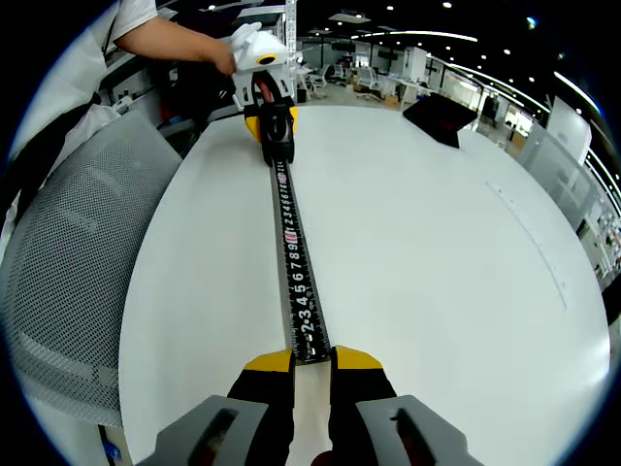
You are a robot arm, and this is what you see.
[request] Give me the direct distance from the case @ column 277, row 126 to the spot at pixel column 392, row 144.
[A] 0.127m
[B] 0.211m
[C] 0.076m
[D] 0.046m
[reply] B
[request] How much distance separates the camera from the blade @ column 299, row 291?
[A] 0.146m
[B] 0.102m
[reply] A
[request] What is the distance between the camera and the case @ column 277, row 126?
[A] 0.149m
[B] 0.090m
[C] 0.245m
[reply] C
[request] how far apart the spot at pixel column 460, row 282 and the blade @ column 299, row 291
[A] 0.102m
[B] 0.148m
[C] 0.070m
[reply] B
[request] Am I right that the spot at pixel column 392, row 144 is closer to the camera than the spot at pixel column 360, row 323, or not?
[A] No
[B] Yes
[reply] A
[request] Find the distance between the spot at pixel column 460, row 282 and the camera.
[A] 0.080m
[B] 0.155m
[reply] B
